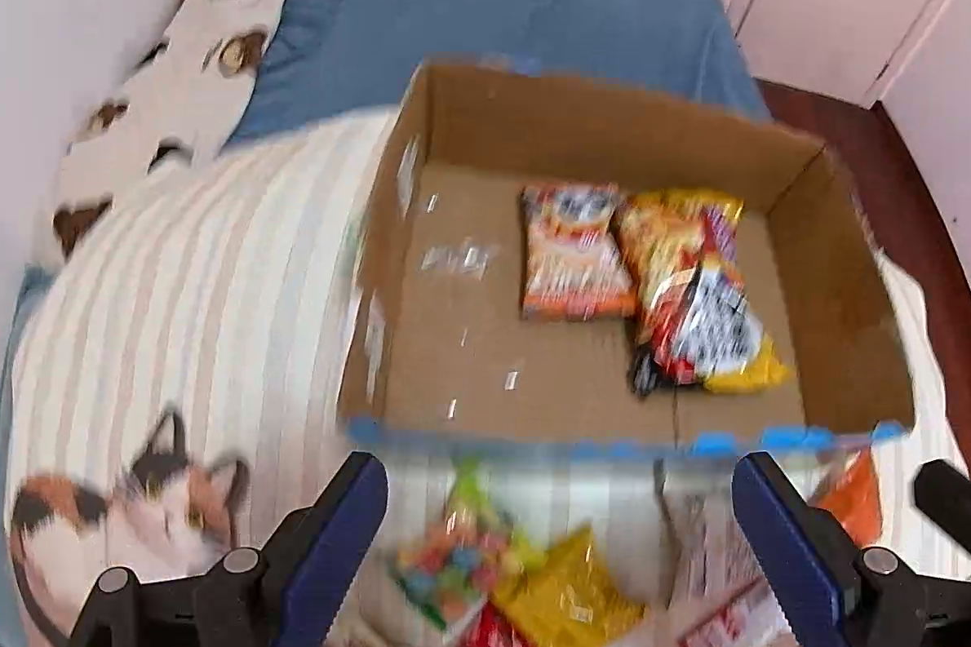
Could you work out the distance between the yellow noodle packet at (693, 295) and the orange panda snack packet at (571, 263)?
8.8 cm
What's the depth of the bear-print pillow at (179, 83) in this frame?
77.4 cm
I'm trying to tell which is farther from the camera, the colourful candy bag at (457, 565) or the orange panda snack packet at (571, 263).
The orange panda snack packet
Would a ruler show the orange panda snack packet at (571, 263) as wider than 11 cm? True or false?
False
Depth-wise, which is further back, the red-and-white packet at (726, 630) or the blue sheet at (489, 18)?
The blue sheet
